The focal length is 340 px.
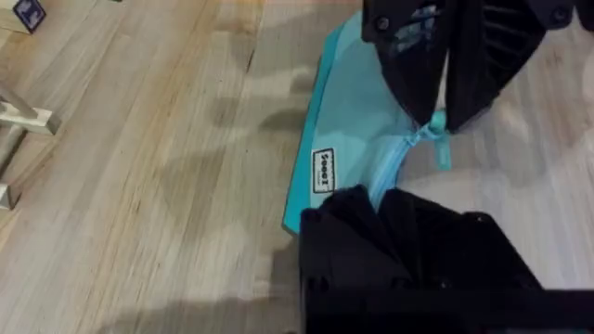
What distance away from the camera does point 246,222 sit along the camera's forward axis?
26.9 cm

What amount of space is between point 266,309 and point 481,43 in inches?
8.32

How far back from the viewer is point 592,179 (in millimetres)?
318

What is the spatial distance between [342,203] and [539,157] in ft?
0.868

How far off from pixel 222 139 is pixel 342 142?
129 mm

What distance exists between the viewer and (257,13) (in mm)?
368

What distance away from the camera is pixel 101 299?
23.6 centimetres

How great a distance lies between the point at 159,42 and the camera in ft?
1.109

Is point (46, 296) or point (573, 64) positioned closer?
point (46, 296)

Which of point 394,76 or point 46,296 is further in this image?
point 46,296

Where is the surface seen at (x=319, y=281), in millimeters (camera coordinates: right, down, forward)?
(10, 42, 128)

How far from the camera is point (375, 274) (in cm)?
13.0

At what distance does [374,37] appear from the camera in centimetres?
15.8

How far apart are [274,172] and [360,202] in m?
0.133

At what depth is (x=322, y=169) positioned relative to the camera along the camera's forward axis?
215 millimetres

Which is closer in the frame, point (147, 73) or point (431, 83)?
point (431, 83)

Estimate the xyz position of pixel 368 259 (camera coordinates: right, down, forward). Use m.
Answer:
(0.030, 0.036, 0.136)

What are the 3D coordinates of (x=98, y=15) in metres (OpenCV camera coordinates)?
(-0.200, -0.159, 0.346)

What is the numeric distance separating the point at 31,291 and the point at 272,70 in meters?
0.265

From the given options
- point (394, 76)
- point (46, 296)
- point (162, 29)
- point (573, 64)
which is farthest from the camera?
point (573, 64)

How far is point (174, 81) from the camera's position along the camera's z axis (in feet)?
1.050

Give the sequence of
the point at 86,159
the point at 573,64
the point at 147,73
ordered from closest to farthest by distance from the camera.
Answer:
the point at 86,159 → the point at 147,73 → the point at 573,64

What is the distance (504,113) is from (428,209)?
23.8cm
